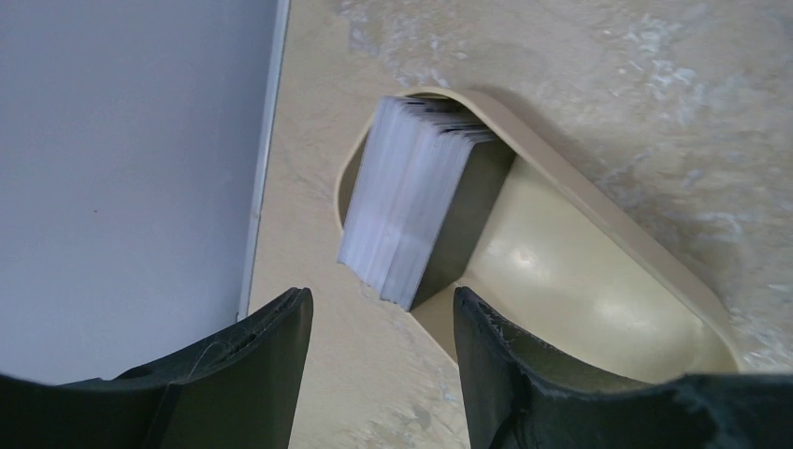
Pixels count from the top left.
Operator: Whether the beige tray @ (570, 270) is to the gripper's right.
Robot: yes
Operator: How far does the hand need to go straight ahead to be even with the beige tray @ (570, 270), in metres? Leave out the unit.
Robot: 0.035
